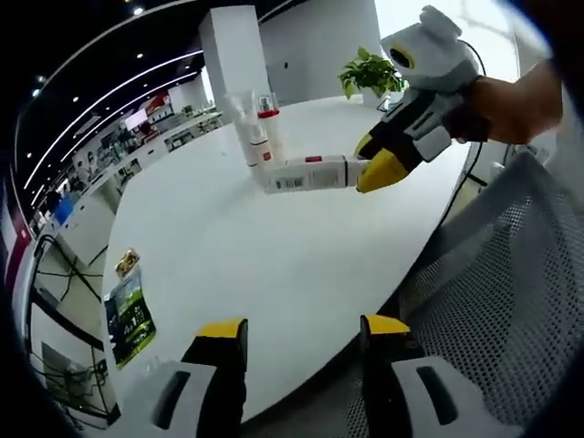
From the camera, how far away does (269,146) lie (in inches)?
12.97

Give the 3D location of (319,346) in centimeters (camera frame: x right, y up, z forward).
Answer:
(1.7, -10.2, 14.7)

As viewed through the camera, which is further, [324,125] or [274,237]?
[324,125]

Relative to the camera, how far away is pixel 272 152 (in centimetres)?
37.2

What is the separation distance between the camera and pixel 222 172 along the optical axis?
0.431m

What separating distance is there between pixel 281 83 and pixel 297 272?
3618 millimetres

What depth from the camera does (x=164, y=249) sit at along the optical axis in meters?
0.264

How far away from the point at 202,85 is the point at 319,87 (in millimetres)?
3926

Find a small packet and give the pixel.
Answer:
(127,263)

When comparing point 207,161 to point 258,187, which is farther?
point 207,161

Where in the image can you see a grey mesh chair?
[512,302]

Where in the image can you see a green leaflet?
(129,306)

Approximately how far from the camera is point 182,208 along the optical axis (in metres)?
0.345

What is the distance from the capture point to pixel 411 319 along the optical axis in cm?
14.4

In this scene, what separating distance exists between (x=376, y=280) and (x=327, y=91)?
9.985ft

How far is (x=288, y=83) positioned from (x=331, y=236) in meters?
3.456

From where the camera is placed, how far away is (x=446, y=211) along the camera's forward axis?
0.234 m

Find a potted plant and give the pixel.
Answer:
[370,67]

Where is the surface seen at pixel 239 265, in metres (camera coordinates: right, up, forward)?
(-0.074, -0.042, 0.224)

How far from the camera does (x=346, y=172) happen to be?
0.164 metres

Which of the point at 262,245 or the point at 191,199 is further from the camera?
the point at 191,199
